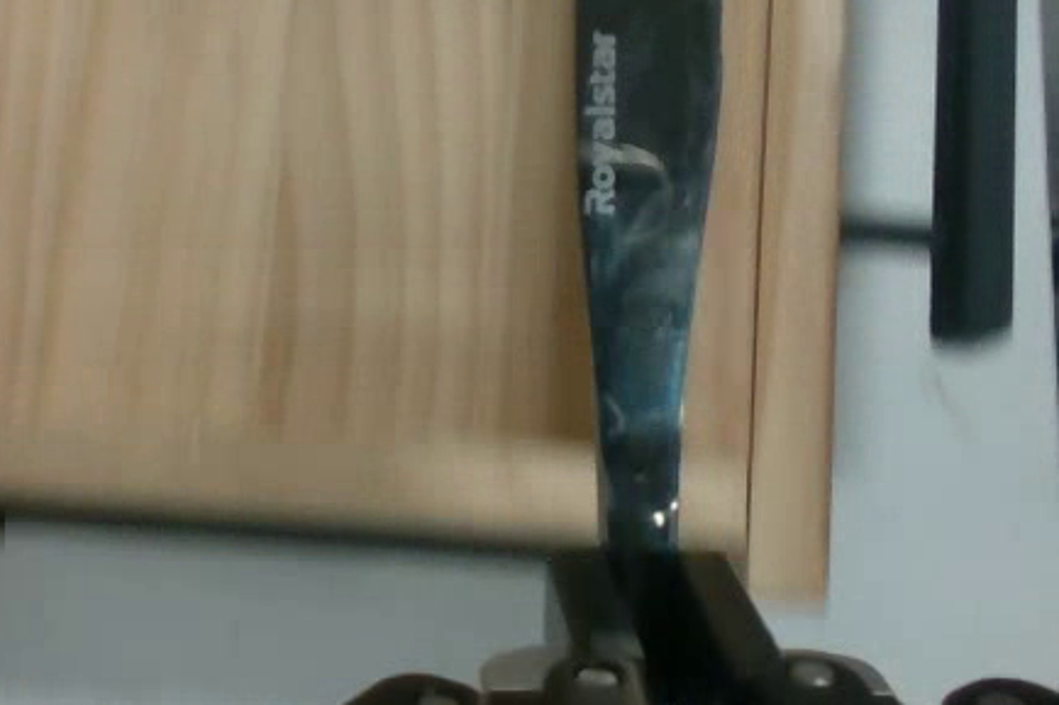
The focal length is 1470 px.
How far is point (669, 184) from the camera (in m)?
0.176
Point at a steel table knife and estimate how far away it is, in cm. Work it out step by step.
Position in the image: (647, 47)
Endpoints: (579, 168), (711, 168)
Apparent span = 711 - 579 = 132 px
Actual span ≈ 1.6 cm
Distance from the camera = focal length * actual span / apparent span = 1470 * 1.6 / 132 = 17.8 cm
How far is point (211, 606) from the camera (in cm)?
39.9
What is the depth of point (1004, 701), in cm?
13.2
